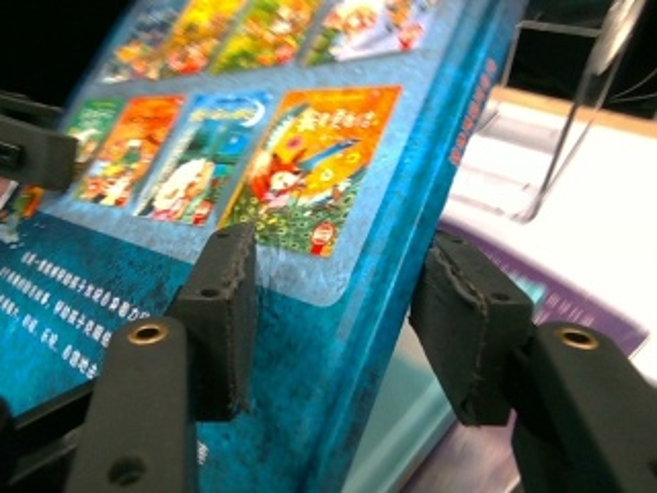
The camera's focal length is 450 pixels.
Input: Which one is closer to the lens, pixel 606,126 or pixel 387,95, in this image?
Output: pixel 387,95
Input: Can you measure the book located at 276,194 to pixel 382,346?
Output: 48 mm
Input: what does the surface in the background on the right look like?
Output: a plain white tabletop
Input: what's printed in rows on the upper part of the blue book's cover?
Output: small colorful illustrated book covers
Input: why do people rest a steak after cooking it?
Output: resting lets the juices settle back into the meat so fewer run out when you cut it.
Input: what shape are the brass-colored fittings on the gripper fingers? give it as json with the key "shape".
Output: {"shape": "round"}
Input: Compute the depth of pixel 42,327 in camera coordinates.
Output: 150 mm
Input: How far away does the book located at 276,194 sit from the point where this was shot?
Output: 113 mm
